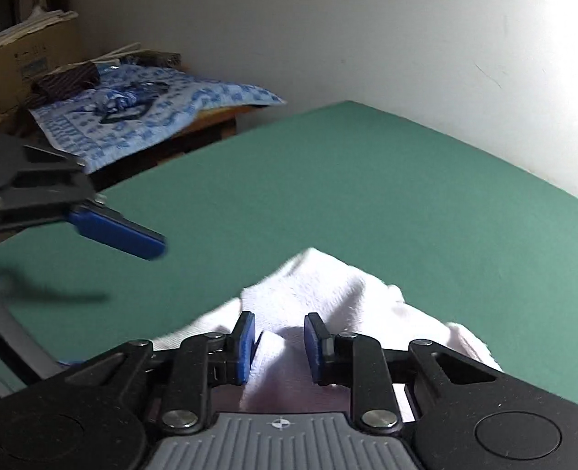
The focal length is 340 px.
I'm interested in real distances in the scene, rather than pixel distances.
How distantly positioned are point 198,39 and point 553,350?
1.051 meters

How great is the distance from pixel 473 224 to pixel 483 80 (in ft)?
1.015

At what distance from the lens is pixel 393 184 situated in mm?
397

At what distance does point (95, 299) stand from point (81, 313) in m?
0.018

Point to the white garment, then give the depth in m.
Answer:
[324, 291], 0.161 m

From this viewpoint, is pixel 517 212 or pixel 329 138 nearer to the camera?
pixel 517 212

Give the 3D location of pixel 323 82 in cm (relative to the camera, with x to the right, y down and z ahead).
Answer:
(7.7, -33.2, 68.5)

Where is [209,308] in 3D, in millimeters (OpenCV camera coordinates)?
(-58, 54, 240)

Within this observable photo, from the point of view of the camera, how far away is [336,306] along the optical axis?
0.506 ft

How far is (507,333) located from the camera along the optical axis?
22.8 centimetres

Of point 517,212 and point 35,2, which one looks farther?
point 35,2

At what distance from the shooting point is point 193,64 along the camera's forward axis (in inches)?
36.10

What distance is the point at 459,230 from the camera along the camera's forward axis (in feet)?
1.093

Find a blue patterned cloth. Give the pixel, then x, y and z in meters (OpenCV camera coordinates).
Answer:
[151, 112], at (-0.263, -0.234, 0.583)

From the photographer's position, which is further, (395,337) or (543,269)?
(543,269)

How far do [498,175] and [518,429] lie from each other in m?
0.513

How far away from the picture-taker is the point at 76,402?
53mm

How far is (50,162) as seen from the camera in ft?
0.485

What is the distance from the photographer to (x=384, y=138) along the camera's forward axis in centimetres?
50.9
